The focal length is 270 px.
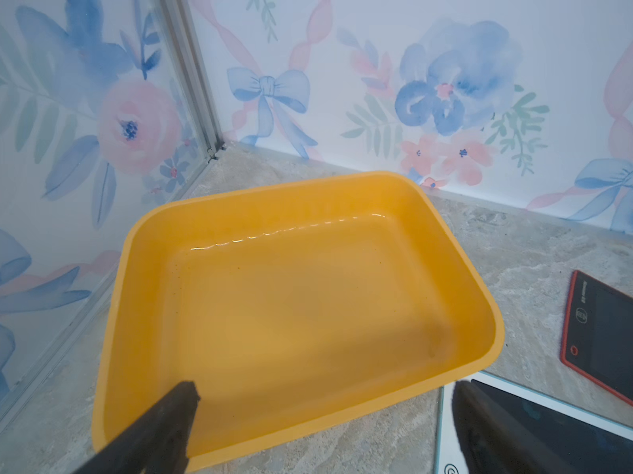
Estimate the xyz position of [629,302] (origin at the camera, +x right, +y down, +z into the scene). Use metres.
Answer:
(0.412, 0.080, 0.332)

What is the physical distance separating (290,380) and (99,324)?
0.223 m

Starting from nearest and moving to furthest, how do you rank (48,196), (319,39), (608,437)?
(608,437) < (48,196) < (319,39)

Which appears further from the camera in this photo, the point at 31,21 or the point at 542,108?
the point at 542,108

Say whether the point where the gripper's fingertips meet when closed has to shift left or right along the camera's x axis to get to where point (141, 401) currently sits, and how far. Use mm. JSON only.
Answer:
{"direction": "left", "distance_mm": 161}

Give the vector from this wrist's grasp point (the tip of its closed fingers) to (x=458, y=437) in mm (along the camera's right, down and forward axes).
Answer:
(46, 13, -5)

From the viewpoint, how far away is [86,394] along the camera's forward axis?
26.6 cm

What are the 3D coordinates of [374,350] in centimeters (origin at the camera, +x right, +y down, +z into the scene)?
(6.5, 11.9, 29.3)

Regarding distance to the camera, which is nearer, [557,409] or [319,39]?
[557,409]

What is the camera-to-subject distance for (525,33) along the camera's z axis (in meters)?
0.308

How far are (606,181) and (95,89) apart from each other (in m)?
0.710

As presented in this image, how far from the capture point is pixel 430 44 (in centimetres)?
34.1

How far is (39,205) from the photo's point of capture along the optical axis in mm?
297

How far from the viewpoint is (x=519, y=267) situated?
0.364 m

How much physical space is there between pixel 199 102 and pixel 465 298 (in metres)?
0.497

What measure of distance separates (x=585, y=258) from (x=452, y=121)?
0.272m

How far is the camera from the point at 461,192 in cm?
46.5

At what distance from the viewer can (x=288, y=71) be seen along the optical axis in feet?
1.365

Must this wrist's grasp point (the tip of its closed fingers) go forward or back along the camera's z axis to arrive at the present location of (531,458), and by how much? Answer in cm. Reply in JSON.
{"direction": "back", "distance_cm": 3.5}

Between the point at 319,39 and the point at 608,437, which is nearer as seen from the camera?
the point at 608,437

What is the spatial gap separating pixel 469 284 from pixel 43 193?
46.8 cm

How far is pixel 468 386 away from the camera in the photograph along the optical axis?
0.086 metres

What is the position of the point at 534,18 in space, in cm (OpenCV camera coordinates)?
(25.1, -23.5, 29.8)

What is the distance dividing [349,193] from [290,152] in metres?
0.194

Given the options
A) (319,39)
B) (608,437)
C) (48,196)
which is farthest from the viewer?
(319,39)

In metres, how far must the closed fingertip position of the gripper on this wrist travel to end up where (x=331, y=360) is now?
0.206

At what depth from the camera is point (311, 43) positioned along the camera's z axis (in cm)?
38.0
